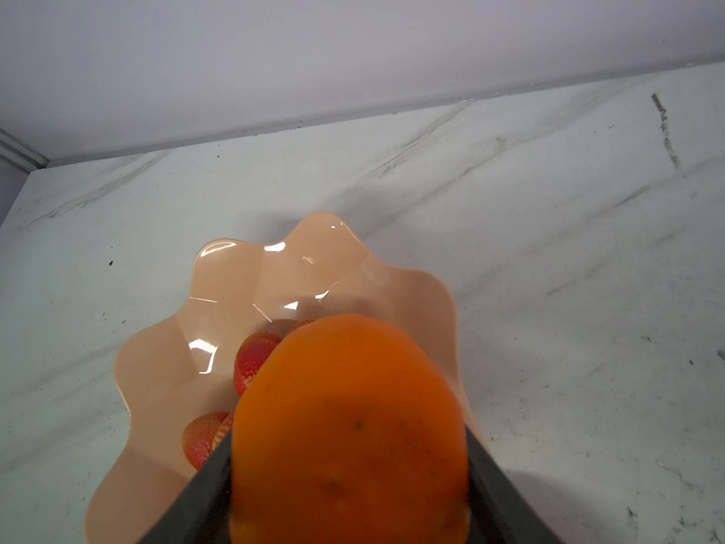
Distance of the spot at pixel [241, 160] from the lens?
Somewhere near 358mm.

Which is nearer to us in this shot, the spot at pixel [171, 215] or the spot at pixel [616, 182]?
The spot at pixel [616, 182], I think.

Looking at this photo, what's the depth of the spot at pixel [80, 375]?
Around 305mm.

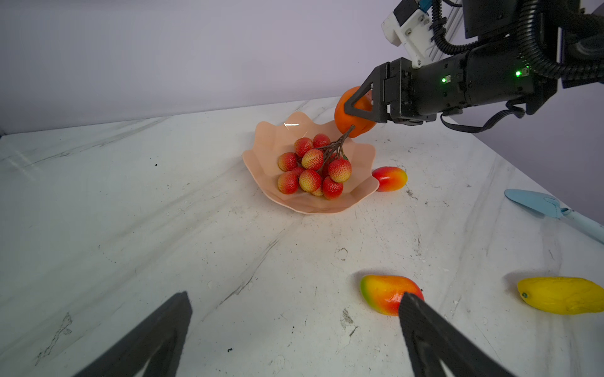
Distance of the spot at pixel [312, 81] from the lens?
Somewhere near 645mm.

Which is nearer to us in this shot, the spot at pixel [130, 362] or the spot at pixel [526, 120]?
The spot at pixel [130, 362], I think.

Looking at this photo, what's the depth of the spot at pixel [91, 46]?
Around 417mm.

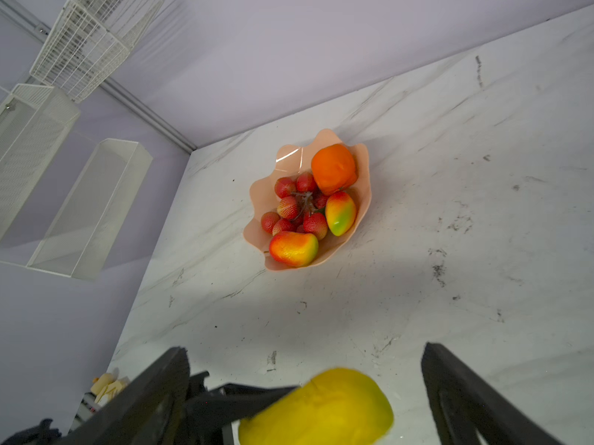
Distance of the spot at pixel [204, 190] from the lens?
Somewhere near 738mm.

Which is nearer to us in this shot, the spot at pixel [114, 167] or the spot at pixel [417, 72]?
The spot at pixel [417, 72], I think.

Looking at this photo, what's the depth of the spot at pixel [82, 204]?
Around 641mm.

